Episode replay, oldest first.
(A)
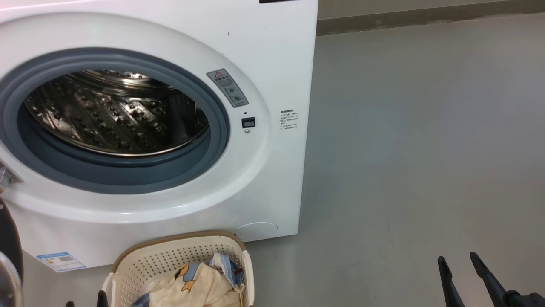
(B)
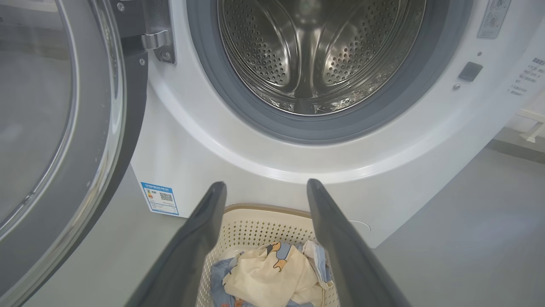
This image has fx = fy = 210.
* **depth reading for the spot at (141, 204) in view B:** 516 millimeters
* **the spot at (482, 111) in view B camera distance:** 270 millimeters
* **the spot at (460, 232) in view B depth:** 636 millimeters
